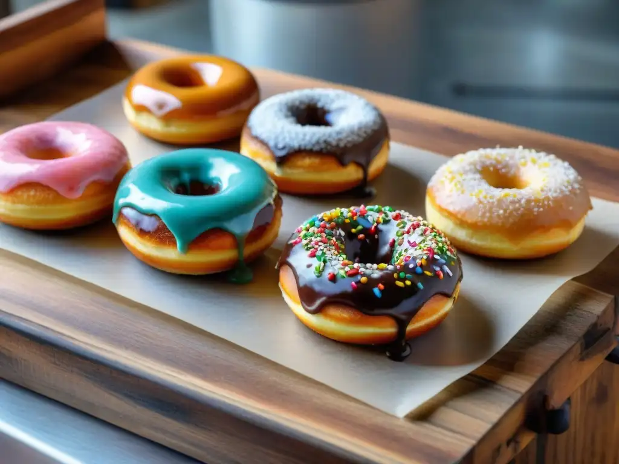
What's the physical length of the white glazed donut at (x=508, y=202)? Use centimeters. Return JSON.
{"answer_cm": 9.0}
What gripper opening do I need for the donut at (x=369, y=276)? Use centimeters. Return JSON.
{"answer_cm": 9.0}
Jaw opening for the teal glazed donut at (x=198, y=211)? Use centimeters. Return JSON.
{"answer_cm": 8.8}
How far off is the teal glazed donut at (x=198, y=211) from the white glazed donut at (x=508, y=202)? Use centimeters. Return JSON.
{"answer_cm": 16.5}
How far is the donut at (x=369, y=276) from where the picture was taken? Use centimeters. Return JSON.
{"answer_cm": 61.5}
